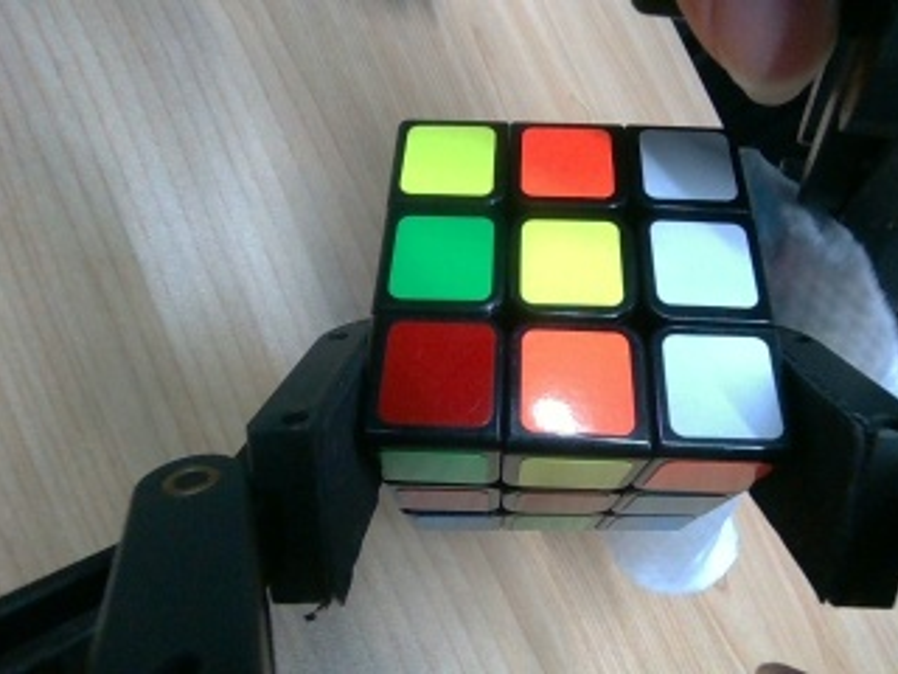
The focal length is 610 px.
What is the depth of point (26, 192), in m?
0.126
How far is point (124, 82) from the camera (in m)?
0.148
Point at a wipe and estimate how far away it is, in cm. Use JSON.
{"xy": [818, 282], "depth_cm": 10.5}
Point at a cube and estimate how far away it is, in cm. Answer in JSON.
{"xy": [579, 282], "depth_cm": 7.7}
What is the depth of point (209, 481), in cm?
6.2
